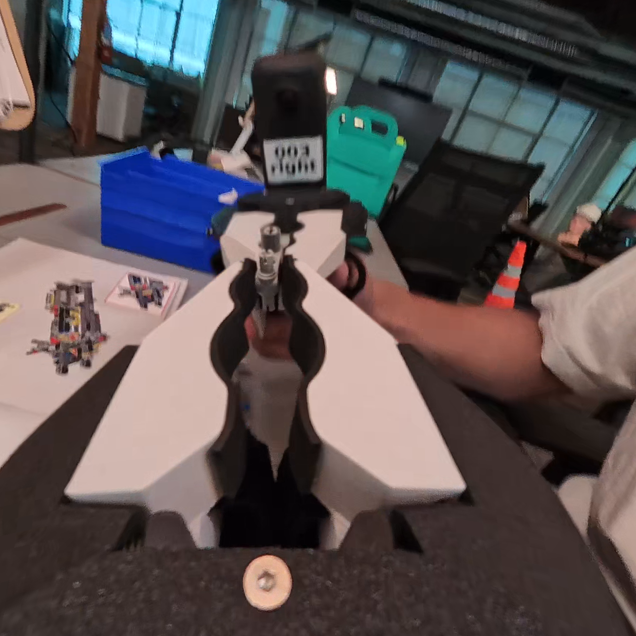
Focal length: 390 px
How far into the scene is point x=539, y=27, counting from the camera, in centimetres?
464.3 centimetres.
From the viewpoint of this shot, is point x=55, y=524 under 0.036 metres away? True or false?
False.
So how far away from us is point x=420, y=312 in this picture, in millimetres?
387 millimetres.
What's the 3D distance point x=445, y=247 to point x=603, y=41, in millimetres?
4907 millimetres.
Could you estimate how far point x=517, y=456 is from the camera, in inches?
3.0 inches.
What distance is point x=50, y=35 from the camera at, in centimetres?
438.9 centimetres.
